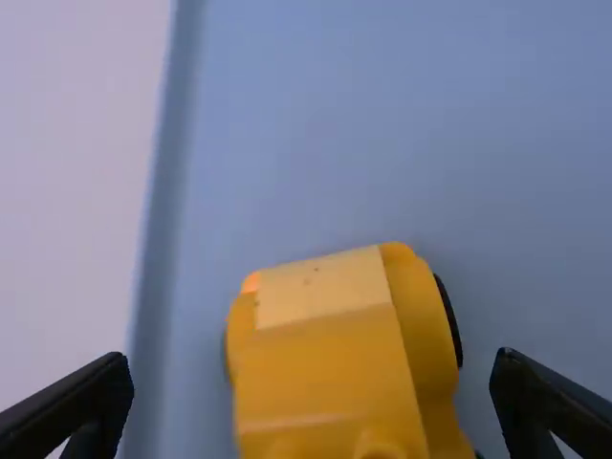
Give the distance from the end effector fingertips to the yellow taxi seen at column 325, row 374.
19 millimeters.

